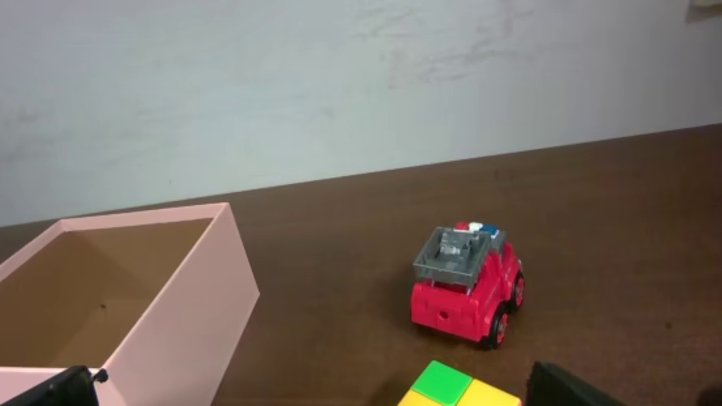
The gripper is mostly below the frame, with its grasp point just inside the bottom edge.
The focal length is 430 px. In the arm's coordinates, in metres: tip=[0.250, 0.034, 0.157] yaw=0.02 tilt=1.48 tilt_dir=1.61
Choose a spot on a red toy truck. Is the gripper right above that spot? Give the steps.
Red toy truck: pixel (468, 293)
Where the gripper would land: below the image
Offset right in the image ≈ 0.088 m
Offset up in the image ≈ 0.162 m
Image right, in the arm's axes = (cos(yaw), sin(yaw)) = (cos(0.02), sin(0.02)) = (1.000, 0.020)
Image up, in the arm's axes = (-sin(yaw), cos(yaw)) = (-0.020, 1.000)
Move = offset right * image right + offset up * image up = 0.088 * (1.000, 0.020) + 0.162 * (-0.020, 1.000) = (0.085, 0.164) m
Target = tip + move = (0.250, 0.034) + (0.085, 0.164) = (0.335, 0.198) m
Length of the move = sqrt(0.085^2 + 0.164^2) = 0.185 m
Lined up (within 0.02 m)? 0.185 >= 0.02, so no
